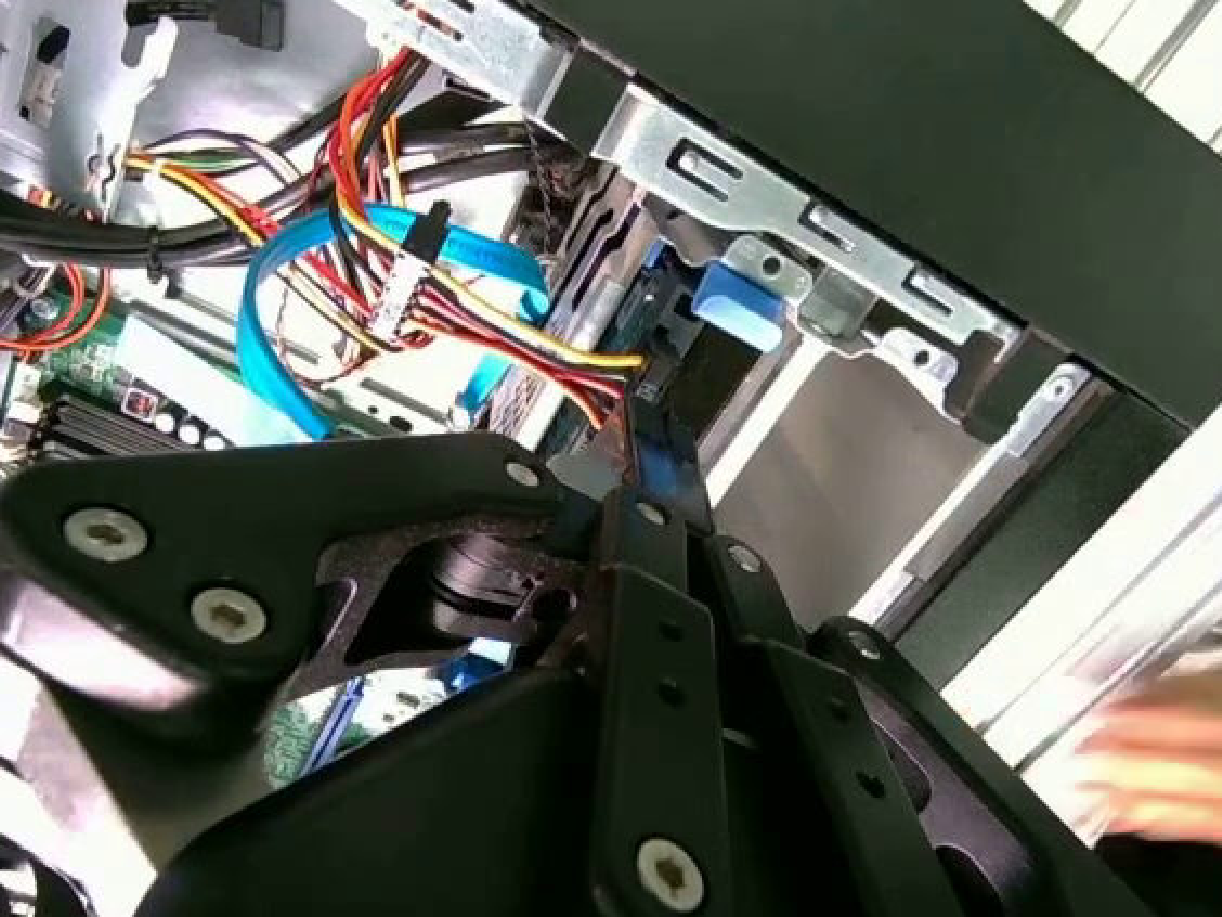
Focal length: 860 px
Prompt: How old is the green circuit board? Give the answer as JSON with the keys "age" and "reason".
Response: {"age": null, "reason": "The photo can't show how old the circuit board is."}

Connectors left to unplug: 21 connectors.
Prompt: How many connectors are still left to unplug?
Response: There are 21 connectors left to unplug.

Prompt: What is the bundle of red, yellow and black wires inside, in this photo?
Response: The bundle of wires is inside an open computer case.

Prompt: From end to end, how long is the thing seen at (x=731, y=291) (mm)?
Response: 17 mm.

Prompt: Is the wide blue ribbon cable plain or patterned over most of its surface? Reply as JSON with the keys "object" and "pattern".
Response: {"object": "ribbon cable", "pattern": "mostly plain"}

